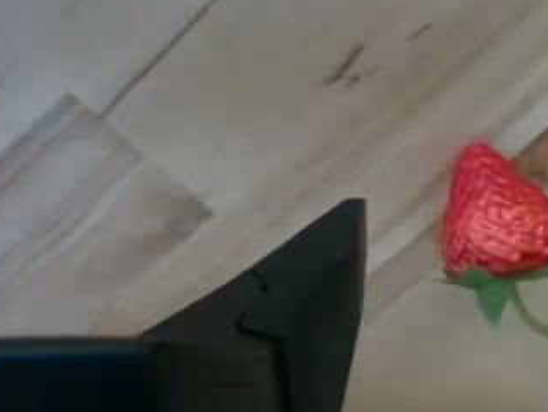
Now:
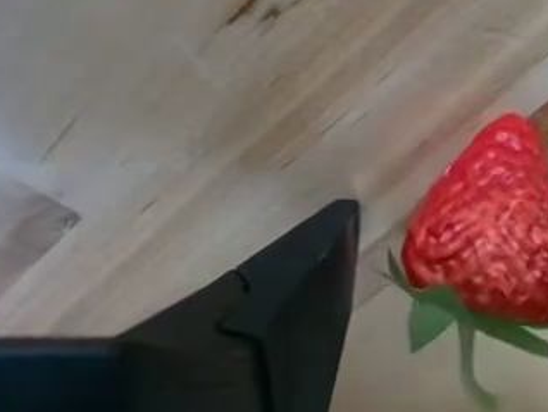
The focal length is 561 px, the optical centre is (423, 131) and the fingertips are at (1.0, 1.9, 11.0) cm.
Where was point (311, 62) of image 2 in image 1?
[374, 111]
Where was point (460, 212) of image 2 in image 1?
[463, 213]
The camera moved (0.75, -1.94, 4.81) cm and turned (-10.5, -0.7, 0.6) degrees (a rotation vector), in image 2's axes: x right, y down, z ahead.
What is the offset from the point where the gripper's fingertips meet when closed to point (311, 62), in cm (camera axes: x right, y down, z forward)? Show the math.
Same point in image 1: (374, 111)
Lens distortion: small
Without the rotation = (374, 111) rotated by (10.5, 0.7, -0.6) degrees = (379, 7)
Disparity in x = 379 - 311 = 68 px
Pixels from centre = 379 - 423 = -44 px
Depth = (focal length * move right - pixels from centre * move ahead) / disparity = (561 * 0.75 - (-44) * 4.81) / 68 = (420.75 - (-211.64)) / 68 = 632.39 / 68 = 9.3 cm
Right of the camera = (x - centre x) * depth / focal length = (311 - 423) * 9.3 / 561 = -1.9 cm
Down from the camera = (y - centre y) * depth / focal length = (62 - 131) * 9.3 / 561 = -1.1 cm
Offset = (right, down, depth) - fingertips = (-1.9, -1.1, 9.3) - (1.0, 1.9, 11.0) = (-2.9, -3.0, -1.7) cm
If I closed now, would that point be between the fingertips? no
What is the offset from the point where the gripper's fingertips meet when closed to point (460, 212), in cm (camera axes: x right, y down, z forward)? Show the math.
Same point in image 1: (463, 213)
Lens distortion: small
Without the rotation = (463, 213) rotated by (10.5, 0.7, -0.6) degrees = (470, 109)
Disparity in y = 109 - 212 = -103 px
Pixels from centre = 109 - 131 = -22 px
Depth = (focal length * move down - pixels from centre * move ahead) / disparity = (561 * (-1.94) - (-22) * 4.81) / (-103) = (-1088.34 - (-105.82)) / (-103) = -982.52 / (-103) = 9.5 cm
Right of the camera = (x - centre x) * depth / focal length = (460 - 423) * 9.5 / 561 = 0.6 cm
Down from the camera = (y - centre y) * depth / focal length = (212 - 131) * 9.5 / 561 = 1.4 cm
Offset = (right, down, depth) - fingertips = (0.6, 1.4, 9.5) - (1.0, 1.9, 11.0) = (-0.4, -0.5, -1.5) cm
If I closed now, would that point be between the fingertips? yes
